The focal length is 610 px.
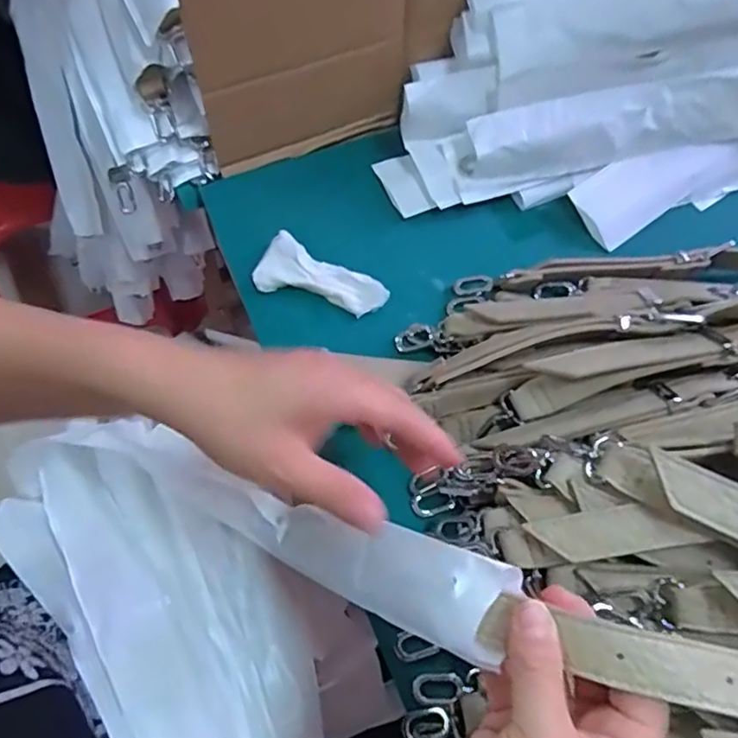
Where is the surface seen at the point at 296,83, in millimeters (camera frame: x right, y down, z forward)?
(-57, -221, 472)

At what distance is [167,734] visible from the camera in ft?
1.21

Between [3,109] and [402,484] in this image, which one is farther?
[3,109]

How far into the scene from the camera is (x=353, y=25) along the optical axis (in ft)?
1.50

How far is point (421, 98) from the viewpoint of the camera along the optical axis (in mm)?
472

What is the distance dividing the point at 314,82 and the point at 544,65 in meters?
0.17

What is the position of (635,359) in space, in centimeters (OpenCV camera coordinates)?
(15.8, -0.5, 37.3)

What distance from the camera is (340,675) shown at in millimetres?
475

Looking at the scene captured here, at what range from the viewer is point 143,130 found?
487 millimetres

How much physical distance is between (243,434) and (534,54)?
0.37 metres

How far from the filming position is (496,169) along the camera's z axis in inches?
19.00

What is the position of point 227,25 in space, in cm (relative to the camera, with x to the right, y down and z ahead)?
(-9.7, -23.5, 41.5)

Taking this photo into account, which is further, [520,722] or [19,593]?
[19,593]

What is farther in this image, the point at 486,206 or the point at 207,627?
the point at 486,206

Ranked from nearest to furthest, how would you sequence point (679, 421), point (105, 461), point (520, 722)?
1. point (520, 722)
2. point (679, 421)
3. point (105, 461)

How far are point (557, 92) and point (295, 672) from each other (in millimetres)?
478

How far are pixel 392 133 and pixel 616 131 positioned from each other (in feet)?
0.58

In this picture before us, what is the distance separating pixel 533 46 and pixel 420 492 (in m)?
0.34

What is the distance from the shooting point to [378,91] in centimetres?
50.8

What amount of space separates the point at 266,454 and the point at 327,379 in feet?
0.14

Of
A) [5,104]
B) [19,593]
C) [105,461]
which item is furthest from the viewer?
[5,104]

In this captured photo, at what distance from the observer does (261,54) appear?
0.44 meters

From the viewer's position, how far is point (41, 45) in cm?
61.0
